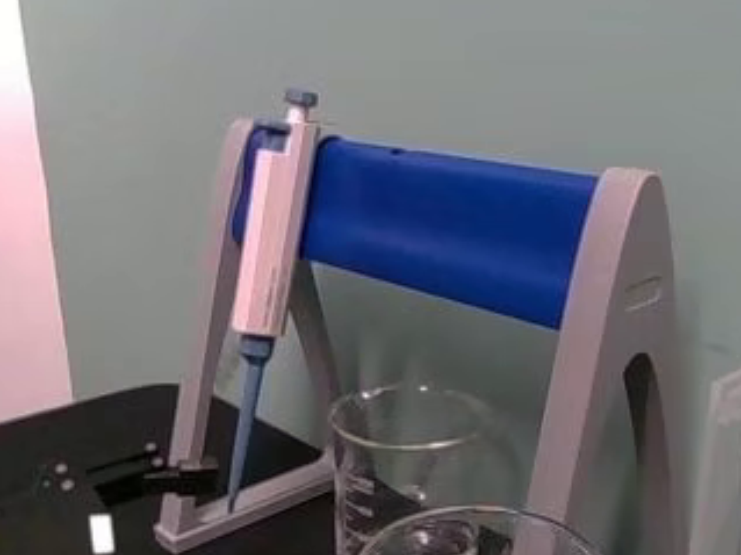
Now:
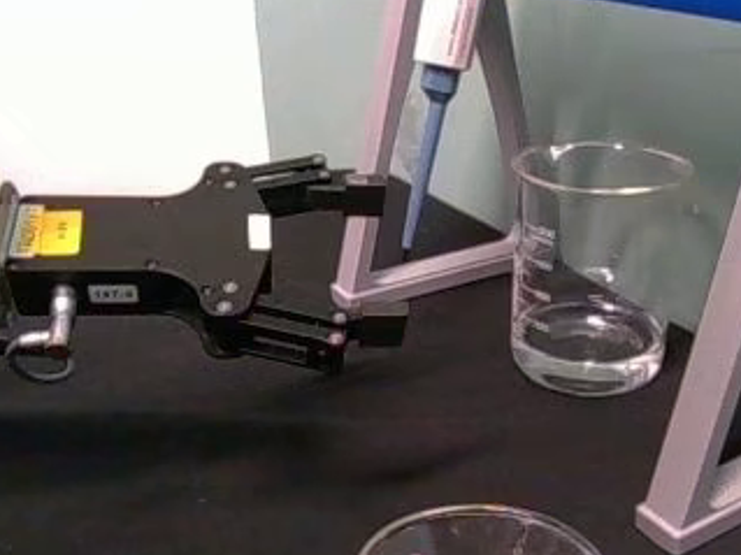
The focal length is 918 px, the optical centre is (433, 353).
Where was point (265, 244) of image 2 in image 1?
[109, 547]
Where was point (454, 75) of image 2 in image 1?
[270, 341]
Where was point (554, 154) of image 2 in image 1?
[364, 398]
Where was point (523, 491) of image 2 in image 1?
out of view
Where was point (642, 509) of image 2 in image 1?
out of view
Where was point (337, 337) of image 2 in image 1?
out of view
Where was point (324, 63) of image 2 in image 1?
[126, 281]
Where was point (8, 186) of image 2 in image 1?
out of view
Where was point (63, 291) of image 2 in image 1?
out of view
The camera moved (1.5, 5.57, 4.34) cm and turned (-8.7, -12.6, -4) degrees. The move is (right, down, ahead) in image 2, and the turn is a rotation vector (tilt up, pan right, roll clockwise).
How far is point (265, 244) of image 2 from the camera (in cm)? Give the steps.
In image 1: (109, 547)
Lens distortion: small
Corrected for the turn = (109, 547) rotated by (8.7, 12.6, 4) degrees = (320, 384)
Disparity in y = 384 - 244 = 140 px
Pixels from centre = 384 - 353 = 31 px
Depth = (focal length * move down - pixels from centre * move ahead) / disparity = (918 * 5.57 - 31 * 4.34) / 140 = (5113.26 - 134.54) / 140 = 4978.72 / 140 = 35.6 cm
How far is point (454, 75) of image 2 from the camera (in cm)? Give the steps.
In image 1: (270, 341)
Lens distortion: small
Corrected for the turn = (270, 341) rotated by (8.7, 12.6, 4) degrees = (479, 197)
Disparity in y = 197 - 75 = 122 px
Pixels from centre = 197 - 353 = -156 px
Depth = (focal length * move down - pixels from centre * move ahead) / disparity = (918 * 5.57 - (-156) * 4.34) / 122 = (5113.26 - (-677.04)) / 122 = 5790.3 / 122 = 47.5 cm
